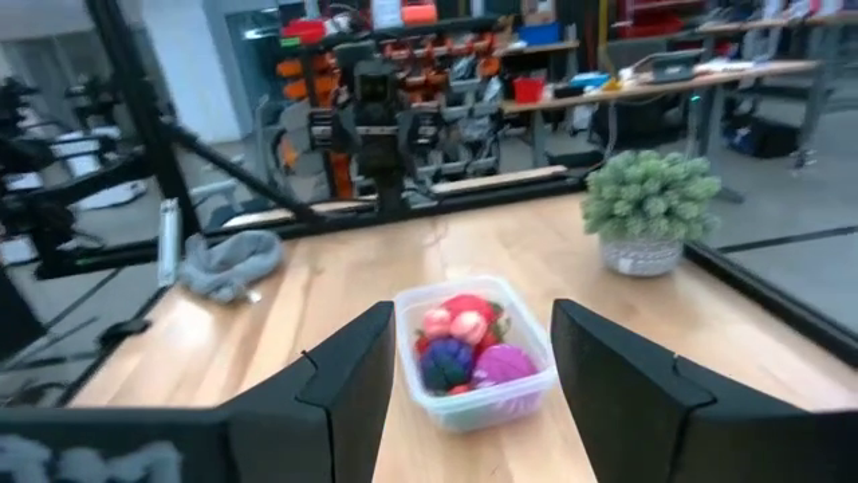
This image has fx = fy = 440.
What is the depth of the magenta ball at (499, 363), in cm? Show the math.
Real size ~ 4.5 cm
Edges: (474, 370), (527, 356)
Size in pixels = sqrt((527 - 474)**2 + (370 - 356)**2) = 55 px
Depth = focal length * real size / size in pixels = 440 * 4.5 / 55 = 36.0 cm
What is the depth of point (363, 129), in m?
0.600
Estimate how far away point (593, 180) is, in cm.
51.1
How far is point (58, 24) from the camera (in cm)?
360.0
